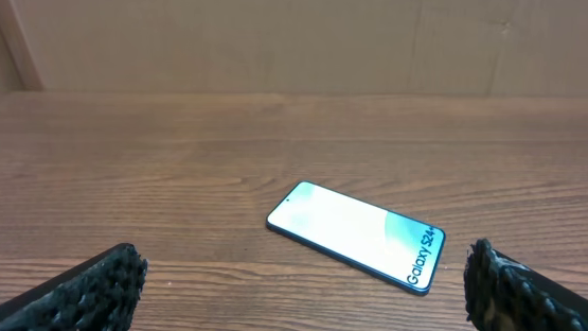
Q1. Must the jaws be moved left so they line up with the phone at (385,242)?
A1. No

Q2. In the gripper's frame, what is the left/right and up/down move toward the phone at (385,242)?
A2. 68 millimeters to the right / 144 millimeters down

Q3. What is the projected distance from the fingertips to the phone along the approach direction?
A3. Roughly 165 millimeters

